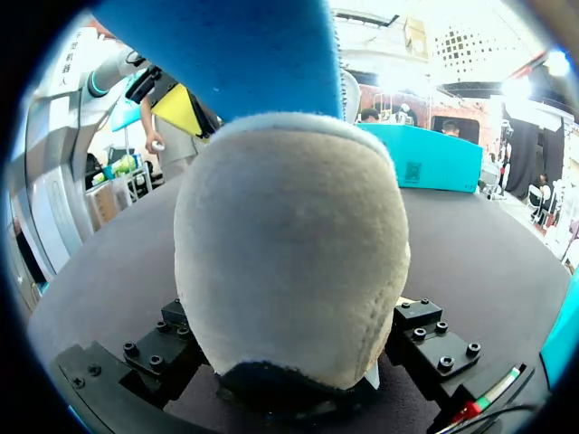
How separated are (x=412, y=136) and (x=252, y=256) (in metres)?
0.42

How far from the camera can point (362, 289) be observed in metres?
0.04

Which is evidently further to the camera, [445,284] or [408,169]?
[408,169]

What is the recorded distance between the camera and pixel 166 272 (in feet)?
0.51

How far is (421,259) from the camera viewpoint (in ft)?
0.56

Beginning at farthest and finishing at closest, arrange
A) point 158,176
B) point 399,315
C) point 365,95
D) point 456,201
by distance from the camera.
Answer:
point 365,95 > point 158,176 > point 456,201 > point 399,315

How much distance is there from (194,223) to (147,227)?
0.976ft

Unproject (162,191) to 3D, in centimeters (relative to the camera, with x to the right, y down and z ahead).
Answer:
(-37.7, -8.4, 40.7)

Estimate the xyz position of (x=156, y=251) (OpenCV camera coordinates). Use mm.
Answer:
(-182, 37, 184)

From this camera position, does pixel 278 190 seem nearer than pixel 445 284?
Yes

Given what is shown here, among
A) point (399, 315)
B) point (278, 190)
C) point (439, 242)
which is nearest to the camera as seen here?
point (278, 190)

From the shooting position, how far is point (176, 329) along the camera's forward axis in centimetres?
5.8

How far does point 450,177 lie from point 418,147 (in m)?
0.13

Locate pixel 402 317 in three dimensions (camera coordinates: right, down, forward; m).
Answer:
(0.041, 0.040, 0.064)

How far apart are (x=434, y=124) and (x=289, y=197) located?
21.968 ft

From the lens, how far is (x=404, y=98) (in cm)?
436.1

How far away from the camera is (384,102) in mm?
4702

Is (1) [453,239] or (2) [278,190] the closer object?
(2) [278,190]

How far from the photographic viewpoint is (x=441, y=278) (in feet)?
0.47

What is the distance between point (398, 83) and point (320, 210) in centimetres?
669.3

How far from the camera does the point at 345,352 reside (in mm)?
43

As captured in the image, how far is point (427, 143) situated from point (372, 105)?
6.06 meters

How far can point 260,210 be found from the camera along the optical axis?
1.62 inches
